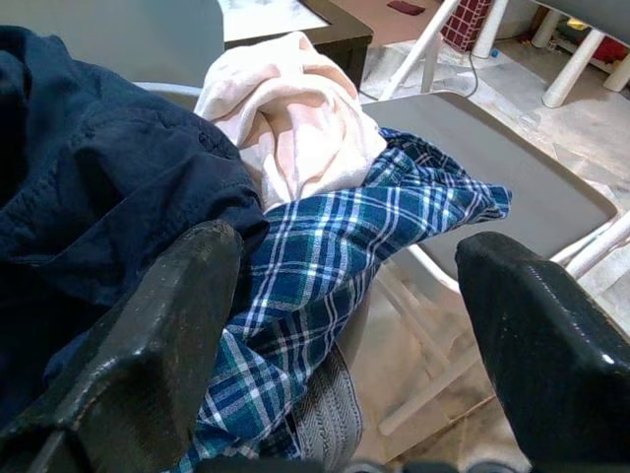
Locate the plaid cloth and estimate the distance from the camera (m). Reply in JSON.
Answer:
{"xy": [345, 246], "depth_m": 0.150}

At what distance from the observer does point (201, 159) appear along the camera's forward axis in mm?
141

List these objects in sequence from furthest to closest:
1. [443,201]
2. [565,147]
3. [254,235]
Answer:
[565,147]
[443,201]
[254,235]

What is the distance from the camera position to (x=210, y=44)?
1.278ft

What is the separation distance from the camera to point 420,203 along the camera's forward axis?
0.17 meters

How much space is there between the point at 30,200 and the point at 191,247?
86 millimetres

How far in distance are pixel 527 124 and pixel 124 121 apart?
150.3 centimetres

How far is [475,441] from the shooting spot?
73.5 cm

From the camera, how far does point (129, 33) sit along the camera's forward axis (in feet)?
1.13

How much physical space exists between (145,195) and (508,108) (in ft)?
5.08

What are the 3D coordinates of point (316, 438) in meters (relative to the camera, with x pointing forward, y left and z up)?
(0.163, 0.000, -0.085)

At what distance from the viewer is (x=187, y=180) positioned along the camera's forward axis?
13.6 centimetres

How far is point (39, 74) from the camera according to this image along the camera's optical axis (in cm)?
15.3

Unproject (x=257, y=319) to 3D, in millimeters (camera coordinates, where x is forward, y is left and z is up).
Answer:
(130, 20, -29)

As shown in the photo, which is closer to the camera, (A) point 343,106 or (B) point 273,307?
(B) point 273,307

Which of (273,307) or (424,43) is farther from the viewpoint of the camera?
(424,43)

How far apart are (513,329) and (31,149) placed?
16.5 centimetres

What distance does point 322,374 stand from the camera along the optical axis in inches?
6.90
